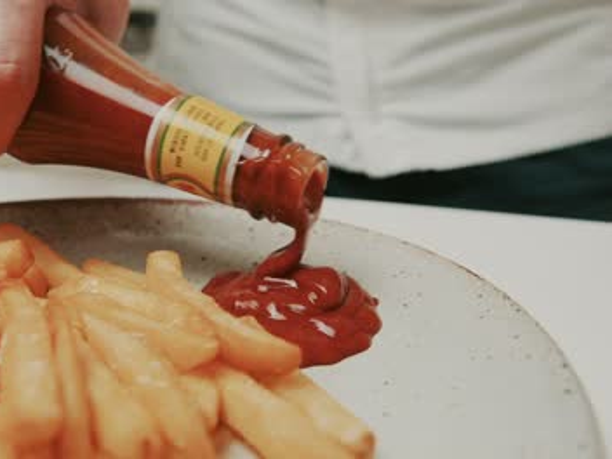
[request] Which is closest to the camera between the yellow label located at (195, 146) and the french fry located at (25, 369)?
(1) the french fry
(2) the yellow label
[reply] 1
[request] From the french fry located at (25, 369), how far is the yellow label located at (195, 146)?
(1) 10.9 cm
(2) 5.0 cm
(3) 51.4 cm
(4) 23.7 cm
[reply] 1
